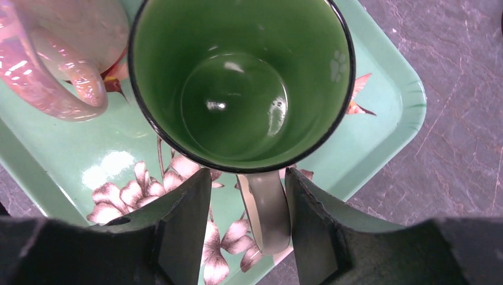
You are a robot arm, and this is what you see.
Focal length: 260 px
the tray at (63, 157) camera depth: 8.1 inches
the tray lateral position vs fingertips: 5.9 inches to the left
